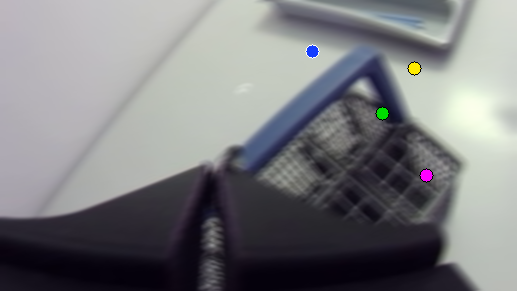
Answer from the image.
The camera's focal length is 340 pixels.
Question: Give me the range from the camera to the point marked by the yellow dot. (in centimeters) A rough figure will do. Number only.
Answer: 40

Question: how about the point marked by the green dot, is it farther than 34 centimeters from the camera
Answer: no

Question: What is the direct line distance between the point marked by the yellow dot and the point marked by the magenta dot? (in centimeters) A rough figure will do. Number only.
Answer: 22

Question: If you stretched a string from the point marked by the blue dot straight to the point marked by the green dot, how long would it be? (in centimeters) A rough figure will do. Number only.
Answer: 29

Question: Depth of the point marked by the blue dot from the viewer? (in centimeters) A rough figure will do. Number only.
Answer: 51

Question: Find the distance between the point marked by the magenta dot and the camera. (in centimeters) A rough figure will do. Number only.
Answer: 24

